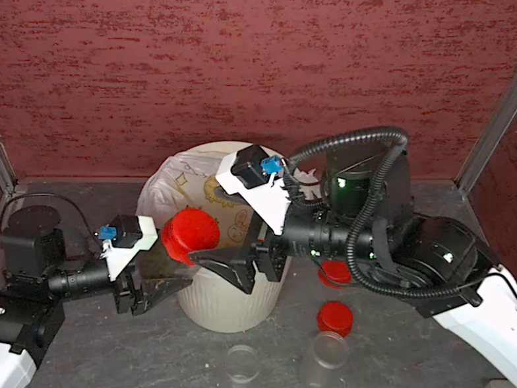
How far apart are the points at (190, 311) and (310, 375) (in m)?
0.265
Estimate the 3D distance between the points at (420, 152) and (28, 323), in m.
1.026
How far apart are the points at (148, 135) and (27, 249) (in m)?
0.686
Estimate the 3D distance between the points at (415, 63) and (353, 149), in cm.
69.5
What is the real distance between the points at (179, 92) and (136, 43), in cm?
14.2
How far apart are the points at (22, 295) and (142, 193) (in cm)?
35.4
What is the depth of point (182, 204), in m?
0.860
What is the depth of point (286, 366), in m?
0.927
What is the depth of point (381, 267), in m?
0.435
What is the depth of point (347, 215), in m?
0.445
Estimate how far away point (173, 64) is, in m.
1.005
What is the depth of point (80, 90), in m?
1.058
